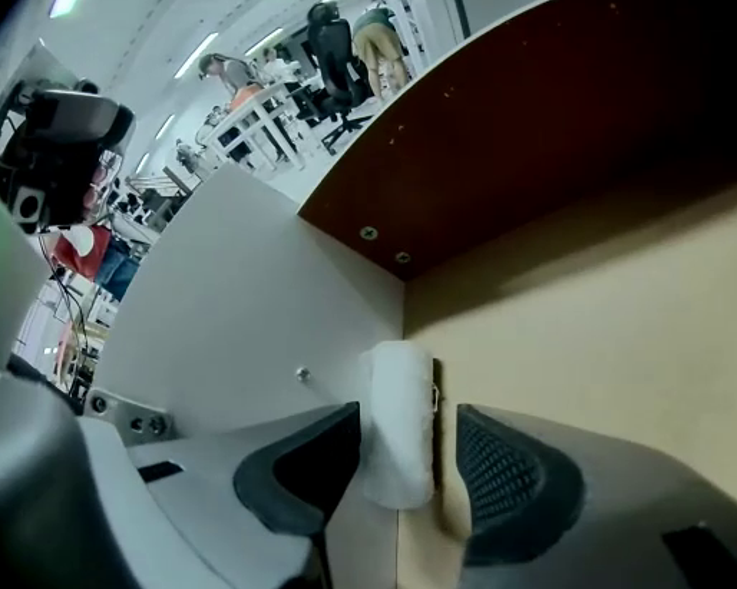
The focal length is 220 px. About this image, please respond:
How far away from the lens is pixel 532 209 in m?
0.111

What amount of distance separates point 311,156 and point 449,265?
2.231 metres

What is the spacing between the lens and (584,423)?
0.196ft

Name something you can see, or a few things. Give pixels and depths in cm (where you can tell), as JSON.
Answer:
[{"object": "dark red back panel", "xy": [547, 128], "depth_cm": 7.0}, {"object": "white side wall", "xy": [244, 303]}]

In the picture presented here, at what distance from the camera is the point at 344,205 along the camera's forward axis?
0.440ft

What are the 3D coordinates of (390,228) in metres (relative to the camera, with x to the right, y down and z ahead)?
(0.015, -0.045, 0.145)

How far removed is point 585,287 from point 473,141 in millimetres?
97

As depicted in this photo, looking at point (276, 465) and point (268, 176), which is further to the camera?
point (268, 176)

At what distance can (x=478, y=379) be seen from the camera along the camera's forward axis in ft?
0.359

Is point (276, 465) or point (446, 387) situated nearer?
point (276, 465)

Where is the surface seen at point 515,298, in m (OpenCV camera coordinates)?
(0.086, 0.002, 0.110)

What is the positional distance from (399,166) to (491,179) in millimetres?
53

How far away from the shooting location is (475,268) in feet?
0.455

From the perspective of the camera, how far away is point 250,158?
2628 millimetres

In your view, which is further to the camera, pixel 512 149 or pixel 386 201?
pixel 386 201

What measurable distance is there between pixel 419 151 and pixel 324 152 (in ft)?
6.973

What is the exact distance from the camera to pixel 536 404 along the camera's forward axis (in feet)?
0.283

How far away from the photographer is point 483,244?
0.460ft
